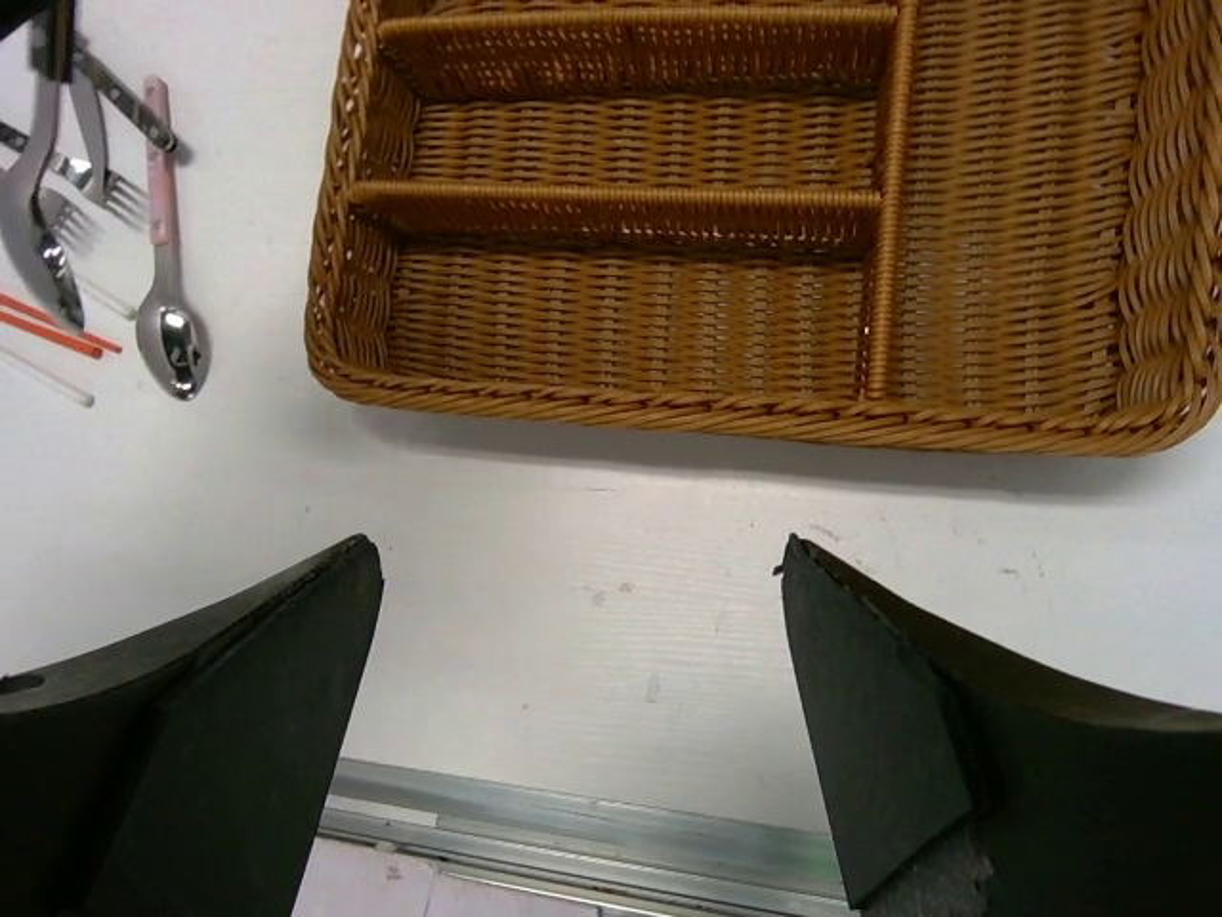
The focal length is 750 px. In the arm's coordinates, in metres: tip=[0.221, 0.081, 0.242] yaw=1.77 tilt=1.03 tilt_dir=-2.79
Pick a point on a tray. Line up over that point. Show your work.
Tray: at (764, 425)
Where the gripper would land: (707, 559)
Error right in the picture ≈ 0.030 m
Error up in the picture ≈ 0.055 m
Picture right, in the arm's axes = (cos(yaw), sin(yaw)) = (cos(1.77), sin(1.77)) = (-0.198, 0.980)
Picture up, in the arm's axes = (-sin(yaw), cos(yaw)) = (-0.980, -0.198)
Move = error right * picture right + error up * picture up = 0.030 * (-0.198, 0.980) + 0.055 * (-0.980, -0.198) = (-0.060, 0.019) m
Target = tip + move = (0.221, 0.081) + (-0.060, 0.019) = (0.161, 0.100) m
Length of the move = sqrt((-0.060)^2 + 0.019^2) = 0.063 m
Lined up already (within 0.02 m)? 0.063 >= 0.02, so no
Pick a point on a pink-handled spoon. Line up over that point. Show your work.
Pink-handled spoon: at (168, 287)
Where the gripper would land: (707, 559)
Error right in the picture ≈ -0.330 m
Error up in the picture ≈ 0.164 m
Picture right, in the arm's axes = (cos(yaw), sin(yaw)) = (cos(1.77), sin(1.77)) = (-0.198, 0.980)
Picture up, in the arm's axes = (-sin(yaw), cos(yaw)) = (-0.980, -0.198)
Move = error right * picture right + error up * picture up = -0.330 * (-0.198, 0.980) + 0.164 * (-0.980, -0.198) = (-0.095, -0.356) m
Target = tip + move = (0.221, 0.081) + (-0.095, -0.356) = (0.126, -0.275) m
Length of the move = sqrt((-0.095)^2 + (-0.356)^2) = 0.368 m
Lined up already (within 0.02 m)? 0.368 >= 0.02, so no
